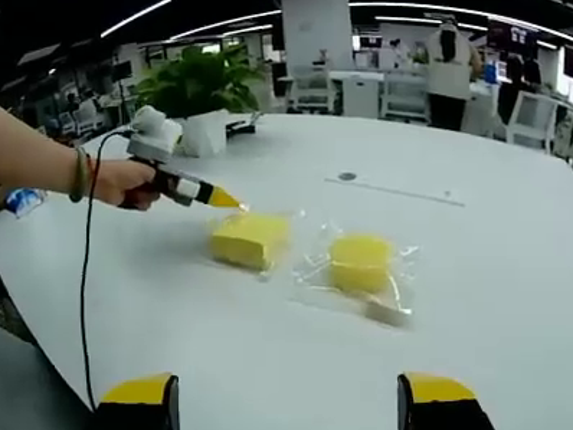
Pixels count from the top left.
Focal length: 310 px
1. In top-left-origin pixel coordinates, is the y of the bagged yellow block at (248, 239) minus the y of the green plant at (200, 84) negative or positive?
positive
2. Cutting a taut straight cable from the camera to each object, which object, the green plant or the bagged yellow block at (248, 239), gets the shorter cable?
the bagged yellow block
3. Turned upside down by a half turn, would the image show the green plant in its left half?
no
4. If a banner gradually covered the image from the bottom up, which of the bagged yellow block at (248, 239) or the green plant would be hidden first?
the bagged yellow block
